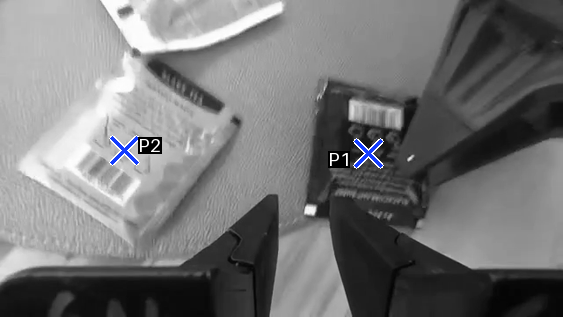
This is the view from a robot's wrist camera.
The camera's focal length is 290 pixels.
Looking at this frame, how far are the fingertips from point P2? ~3.6 in
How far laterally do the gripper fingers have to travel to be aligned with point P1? right by 1.4 in
